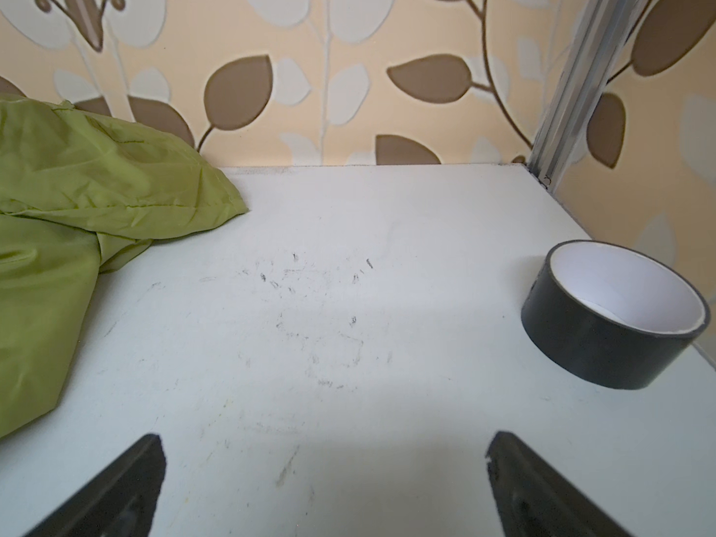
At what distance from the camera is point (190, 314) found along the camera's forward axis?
25.5 cm

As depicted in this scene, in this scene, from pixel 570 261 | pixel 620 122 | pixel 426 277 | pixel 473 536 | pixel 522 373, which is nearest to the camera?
pixel 473 536

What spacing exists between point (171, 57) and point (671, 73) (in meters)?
0.526

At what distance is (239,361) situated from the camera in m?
0.227

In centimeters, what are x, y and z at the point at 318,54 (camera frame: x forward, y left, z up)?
(41.0, 5.1, 25.3)

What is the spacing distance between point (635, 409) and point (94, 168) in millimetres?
425

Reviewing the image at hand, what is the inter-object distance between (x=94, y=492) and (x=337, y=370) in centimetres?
17.0

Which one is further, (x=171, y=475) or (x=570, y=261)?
(x=570, y=261)

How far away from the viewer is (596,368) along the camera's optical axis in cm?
22.6

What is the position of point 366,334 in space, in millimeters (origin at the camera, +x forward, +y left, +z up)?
(252, -6, -47)

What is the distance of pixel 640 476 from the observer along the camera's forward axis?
196 mm

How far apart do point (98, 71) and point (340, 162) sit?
0.339 m

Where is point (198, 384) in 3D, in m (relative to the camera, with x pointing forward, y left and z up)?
(0.213, 0.108, -0.073)

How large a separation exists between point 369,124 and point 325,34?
11.8cm

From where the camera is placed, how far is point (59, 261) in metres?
0.230

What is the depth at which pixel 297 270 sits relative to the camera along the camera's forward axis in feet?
0.987

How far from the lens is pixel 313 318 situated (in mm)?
260

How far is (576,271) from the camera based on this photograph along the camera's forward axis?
0.262 metres

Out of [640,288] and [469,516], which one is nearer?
[469,516]

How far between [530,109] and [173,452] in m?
0.542

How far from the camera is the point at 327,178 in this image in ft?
1.422

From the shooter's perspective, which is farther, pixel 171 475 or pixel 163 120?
pixel 163 120

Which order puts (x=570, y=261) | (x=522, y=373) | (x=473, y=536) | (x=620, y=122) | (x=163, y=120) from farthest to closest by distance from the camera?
(x=163, y=120), (x=620, y=122), (x=570, y=261), (x=522, y=373), (x=473, y=536)
